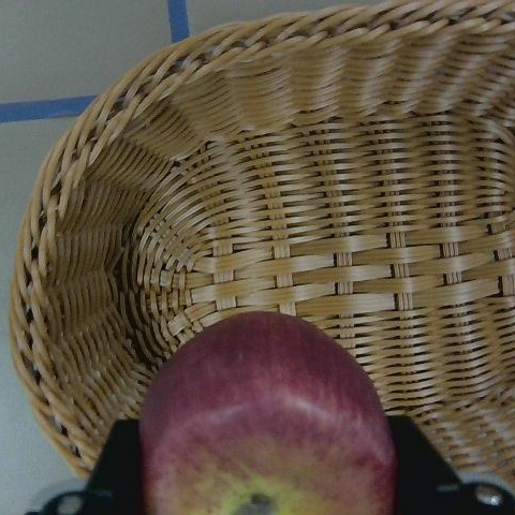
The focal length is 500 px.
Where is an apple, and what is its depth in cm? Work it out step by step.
Location: (265, 423)
Opposite edges: (141, 413), (383, 413)
Size in pixels = 383 − 141 = 242 px
Real size ≈ 6.3 cm
Distance from the camera = focal length × real size ÷ size in pixels = 500 × 6.3 ÷ 242 = 13.0 cm
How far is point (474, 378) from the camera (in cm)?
29.6
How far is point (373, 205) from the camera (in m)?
0.280
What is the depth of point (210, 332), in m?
0.142
